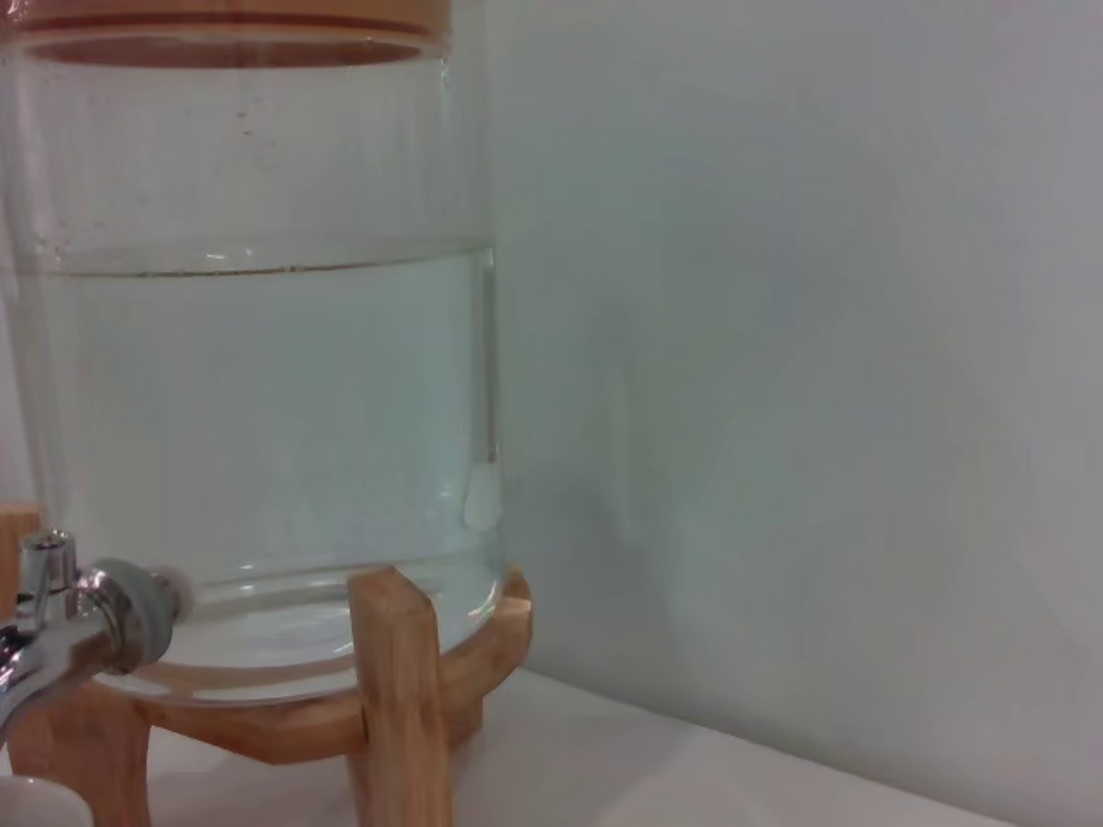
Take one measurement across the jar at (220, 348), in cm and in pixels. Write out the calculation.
True span: about 14.2 cm
Endpoints: (18, 356), (494, 338)
Span in the image = sqrt((494 - 18)^2 + (356 - 338)^2) = 476 px
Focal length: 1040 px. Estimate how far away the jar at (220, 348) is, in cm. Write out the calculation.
Depth = focal length * true span / span in the image = 1040 * 14.2 / 476 = 31.0 cm
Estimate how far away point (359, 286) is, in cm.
30.1
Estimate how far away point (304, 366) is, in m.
0.30
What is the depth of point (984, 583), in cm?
40.1
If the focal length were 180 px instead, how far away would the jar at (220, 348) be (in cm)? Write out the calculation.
Depth = focal length * true span / span in the image = 180 * 14.2 / 476 = 5.4 cm
